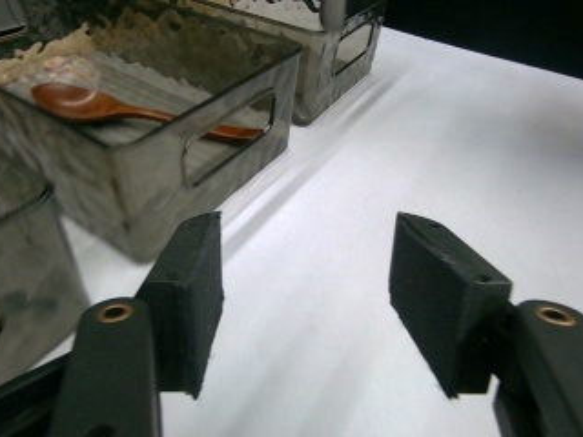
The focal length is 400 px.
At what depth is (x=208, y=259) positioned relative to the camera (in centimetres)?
8.7

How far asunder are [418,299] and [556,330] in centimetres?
2.9

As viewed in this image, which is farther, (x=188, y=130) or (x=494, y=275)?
(x=188, y=130)

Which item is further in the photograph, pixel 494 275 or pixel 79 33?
pixel 79 33

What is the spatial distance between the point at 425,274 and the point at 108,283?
6.66 inches

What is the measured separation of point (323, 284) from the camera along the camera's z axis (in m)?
0.215

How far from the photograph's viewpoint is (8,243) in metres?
0.129

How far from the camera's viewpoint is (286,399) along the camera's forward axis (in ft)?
0.557

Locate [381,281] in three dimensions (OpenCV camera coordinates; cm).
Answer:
(5.0, 3.5, 22.2)

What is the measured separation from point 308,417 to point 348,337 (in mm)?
44

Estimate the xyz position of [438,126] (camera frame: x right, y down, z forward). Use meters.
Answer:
(0.127, -0.080, 0.348)

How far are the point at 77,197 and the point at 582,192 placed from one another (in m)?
0.344

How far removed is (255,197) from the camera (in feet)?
0.848

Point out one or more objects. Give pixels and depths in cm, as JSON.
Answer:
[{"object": "bins", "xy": [161, 137], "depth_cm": 17.2}]

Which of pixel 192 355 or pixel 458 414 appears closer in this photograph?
pixel 192 355

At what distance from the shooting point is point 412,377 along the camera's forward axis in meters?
0.184

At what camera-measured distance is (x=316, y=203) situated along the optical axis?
0.262 meters

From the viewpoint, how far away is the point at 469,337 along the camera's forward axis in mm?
74
